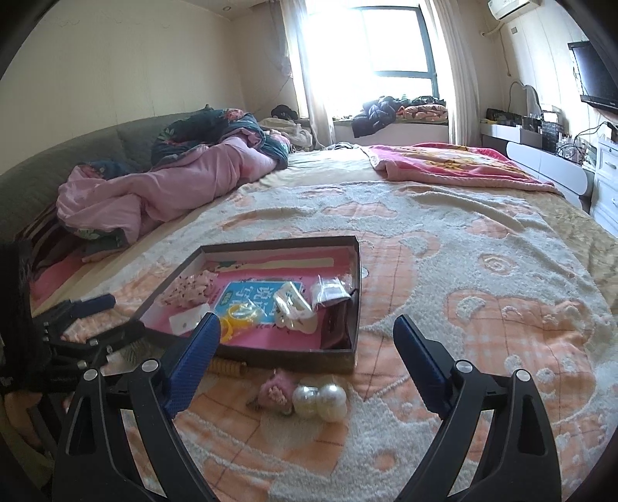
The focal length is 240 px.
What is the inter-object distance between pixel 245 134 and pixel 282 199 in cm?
62.9

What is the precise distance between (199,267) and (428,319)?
15.74 inches

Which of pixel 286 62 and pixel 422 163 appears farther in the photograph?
pixel 286 62

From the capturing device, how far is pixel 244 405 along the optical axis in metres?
0.18

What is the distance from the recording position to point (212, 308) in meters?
0.32

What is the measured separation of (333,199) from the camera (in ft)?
2.12

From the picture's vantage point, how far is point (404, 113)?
222.7 cm

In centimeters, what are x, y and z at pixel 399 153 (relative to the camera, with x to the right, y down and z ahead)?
(50.9, -54.9, 114.0)

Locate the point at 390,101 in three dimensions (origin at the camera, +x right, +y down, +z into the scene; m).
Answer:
(1.004, -1.813, 2.276)

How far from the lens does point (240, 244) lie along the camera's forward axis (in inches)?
16.82

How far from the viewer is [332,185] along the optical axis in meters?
0.77

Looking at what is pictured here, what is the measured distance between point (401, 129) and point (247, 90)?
1980 millimetres

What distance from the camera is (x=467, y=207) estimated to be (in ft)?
1.58

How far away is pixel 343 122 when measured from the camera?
2.49m

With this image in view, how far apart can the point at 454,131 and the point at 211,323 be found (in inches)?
115.35

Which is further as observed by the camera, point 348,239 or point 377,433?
point 348,239
